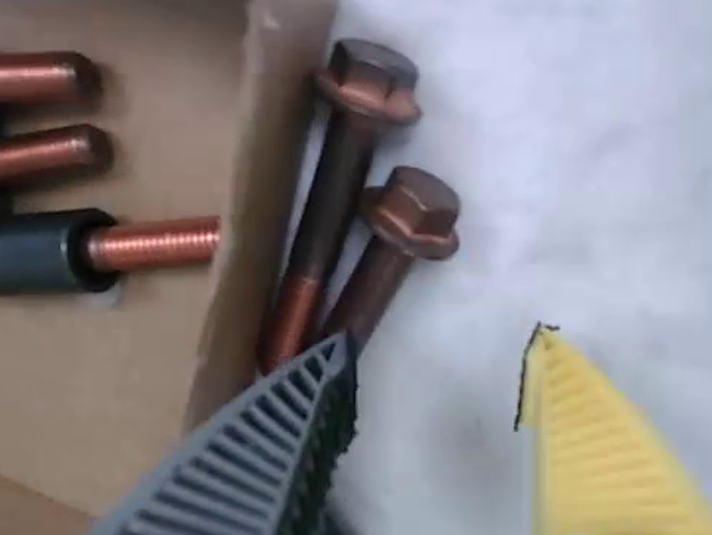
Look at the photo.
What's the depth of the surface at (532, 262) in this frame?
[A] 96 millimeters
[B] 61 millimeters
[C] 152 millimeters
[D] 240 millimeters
[C] 152 millimeters
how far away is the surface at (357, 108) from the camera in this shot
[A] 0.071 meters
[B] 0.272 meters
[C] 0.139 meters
[C] 0.139 meters
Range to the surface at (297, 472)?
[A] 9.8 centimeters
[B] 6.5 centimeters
[A] 9.8 centimeters
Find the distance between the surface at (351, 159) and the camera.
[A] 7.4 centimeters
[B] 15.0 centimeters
[B] 15.0 centimeters
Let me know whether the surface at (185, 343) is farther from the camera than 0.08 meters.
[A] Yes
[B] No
[A] Yes
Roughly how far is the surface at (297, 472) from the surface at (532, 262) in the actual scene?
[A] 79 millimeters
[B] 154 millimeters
[A] 79 millimeters
